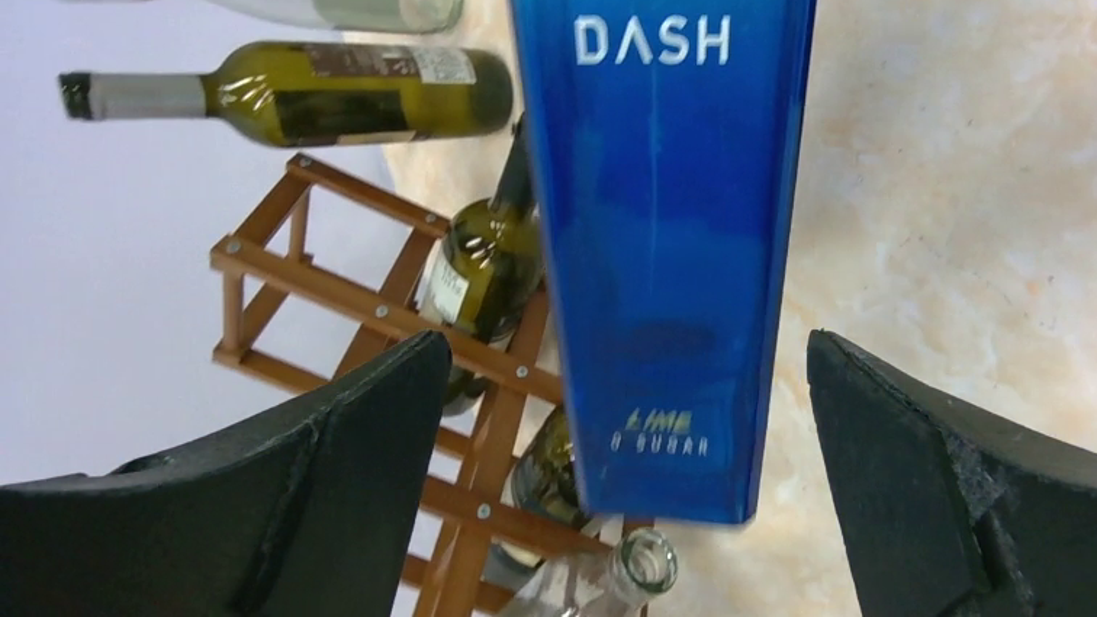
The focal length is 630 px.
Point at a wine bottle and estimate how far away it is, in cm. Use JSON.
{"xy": [305, 95], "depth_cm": 43.2}
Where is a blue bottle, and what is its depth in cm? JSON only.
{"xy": [663, 7], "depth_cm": 12.0}
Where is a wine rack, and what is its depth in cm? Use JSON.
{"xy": [446, 574], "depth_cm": 34.6}
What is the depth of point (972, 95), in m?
0.275
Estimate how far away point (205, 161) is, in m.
0.652
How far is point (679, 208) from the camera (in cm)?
14.2
